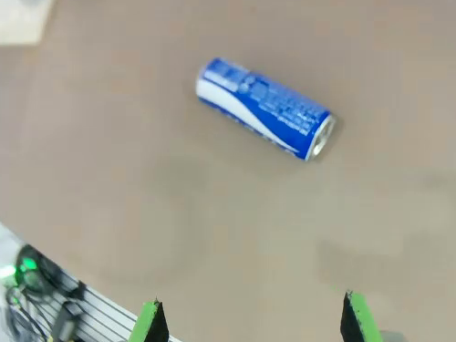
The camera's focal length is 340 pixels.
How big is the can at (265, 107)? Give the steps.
True size ≈ 14.1 cm
Edge pixels: (199, 72), (326, 140)
Size in pixels = √((326 - 199)² + (140 - 72)²) = 144 px
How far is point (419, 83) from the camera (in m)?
0.283
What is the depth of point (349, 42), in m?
0.303
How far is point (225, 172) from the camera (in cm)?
36.7
